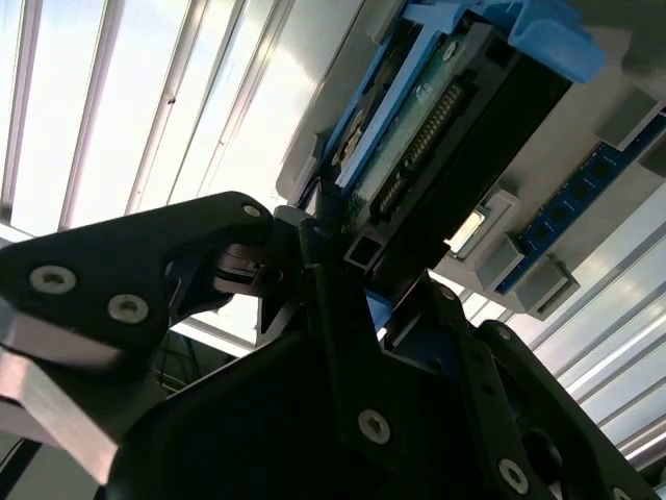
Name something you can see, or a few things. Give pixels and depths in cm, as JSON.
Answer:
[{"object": "disk", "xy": [437, 116], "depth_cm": 9.9}]

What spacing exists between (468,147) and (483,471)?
0.220ft

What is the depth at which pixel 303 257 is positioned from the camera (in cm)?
10.9

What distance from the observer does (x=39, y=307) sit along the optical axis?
0.063m

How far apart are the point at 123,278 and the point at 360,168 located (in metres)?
0.087

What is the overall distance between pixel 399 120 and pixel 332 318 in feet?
0.223

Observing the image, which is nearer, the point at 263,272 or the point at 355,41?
the point at 263,272

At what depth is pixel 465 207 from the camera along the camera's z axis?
0.340 ft

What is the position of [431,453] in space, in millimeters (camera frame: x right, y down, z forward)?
(18, 37, 74)

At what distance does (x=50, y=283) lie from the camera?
6.7 centimetres

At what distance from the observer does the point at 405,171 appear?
0.106 meters

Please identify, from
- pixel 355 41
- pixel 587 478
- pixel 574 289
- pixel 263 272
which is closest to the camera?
pixel 587 478

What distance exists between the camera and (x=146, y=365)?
6.9 cm

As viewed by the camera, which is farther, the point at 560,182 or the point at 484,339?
the point at 560,182

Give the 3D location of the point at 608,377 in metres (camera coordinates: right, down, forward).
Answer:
(0.235, 0.111, 0.346)

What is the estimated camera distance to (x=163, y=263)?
83mm

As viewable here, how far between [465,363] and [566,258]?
0.228 meters

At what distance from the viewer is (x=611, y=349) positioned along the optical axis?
0.328m
